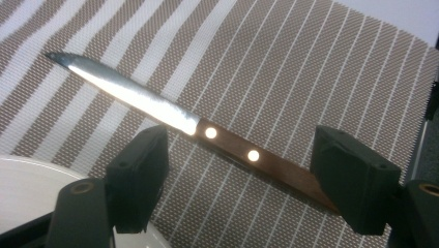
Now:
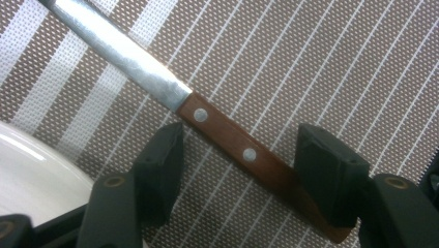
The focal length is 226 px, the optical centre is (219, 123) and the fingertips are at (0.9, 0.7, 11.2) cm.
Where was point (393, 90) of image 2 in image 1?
[364, 114]
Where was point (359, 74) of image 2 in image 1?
[336, 105]
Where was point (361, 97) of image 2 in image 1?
[341, 121]
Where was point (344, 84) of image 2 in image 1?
[325, 112]
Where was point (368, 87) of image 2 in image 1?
[344, 113]
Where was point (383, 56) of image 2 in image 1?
[351, 90]
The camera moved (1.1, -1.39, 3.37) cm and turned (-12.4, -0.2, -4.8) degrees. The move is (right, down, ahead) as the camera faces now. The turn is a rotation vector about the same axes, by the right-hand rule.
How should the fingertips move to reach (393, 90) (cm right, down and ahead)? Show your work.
Same point in image 1: (364, 114)
Lens distortion: small
Without the rotation = (364, 114) rotated by (12.4, 0.2, 4.8) degrees = (371, 77)
Parallax in x = 371 - 393 = -22 px
Pixels from centre = 371 - 219 = 152 px
Depth = (focal length * move right - pixels from centre * move ahead) / parallax = (226 * 1.1 - 152 * 3.37) / (-22) = (248.6 - 512.24) / (-22) = -263.64 / (-22) = 12.0 cm
Right of the camera ≈ 9.4 cm
Down from the camera ≈ -1.8 cm
From the fingertips = (right, down, depth) - fingertips = (9.4, -1.8, 12.0) - (0.9, 0.7, 11.2) = (8.5, -2.5, 0.8) cm
If I closed now, would that point be between the fingertips? no
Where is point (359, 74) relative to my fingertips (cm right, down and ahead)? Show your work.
Same point in image 1: (336, 105)
Lens distortion: small
Without the rotation = (336, 105) rotated by (12.4, 0.2, 4.8) degrees = (345, 65)
Parallax in x = 345 - 359 = -14 px
Pixels from centre = 345 - 219 = 126 px
Depth = (focal length * move right - pixels from centre * move ahead) / parallax = (226 * 1.1 - 126 * 3.37) / (-14) = (248.6 - 424.62) / (-14) = -176.02 / (-14) = 12.6 cm
Right of the camera = (x - centre x) * depth / focal length = (359 - 219) * 12.6 / 226 = 7.8 cm
Down from the camera = (y - centre y) * depth / focal length = (74 - 123) * 12.6 / 226 = -2.7 cm
From the fingertips = (right, down, depth) - fingertips = (7.8, -2.7, 12.6) - (0.9, 0.7, 11.2) = (6.9, -3.4, 1.4) cm
If I closed now, would that point be between the fingertips? no
